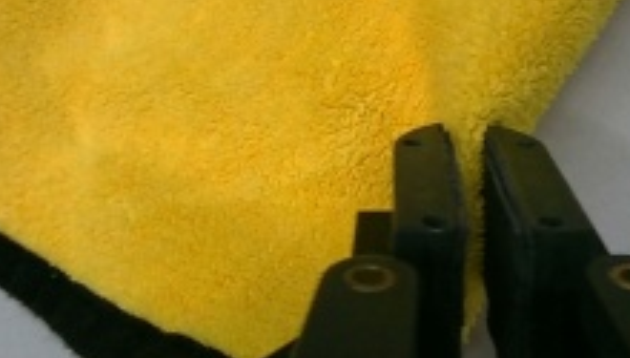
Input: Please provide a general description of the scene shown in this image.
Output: A fuzzy yellow cloth with a black border lies on a pale, greyish surface. The two dark jaws of a gripper extend into the view from the lower right, over the cloth.
Input: How much distance separates the camera from the yellow cloth at (x=276, y=38)? [centimetres]
Output: Depth: 12.4 centimeters.
Input: What depth would a depth sensor at the camera report for the spot at (x=330, y=216)? [centimetres]
Output: Its depth is about 10.2 centimeters.
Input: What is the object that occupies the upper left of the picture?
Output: A yellow cloth.
Input: How far would I have to move to get from the yellow cloth at (x=276, y=38) to the spot at (x=267, y=262) in a straight line? [centimetres]
Output: It comes to 4.6 centimeters.
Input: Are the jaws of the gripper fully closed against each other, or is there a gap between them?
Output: There is a gap between them.
Input: Where along the depth axis is the spot at (x=93, y=118), counting from the camera? [centimetres]
Output: Estimated at 13.6 centimeters.
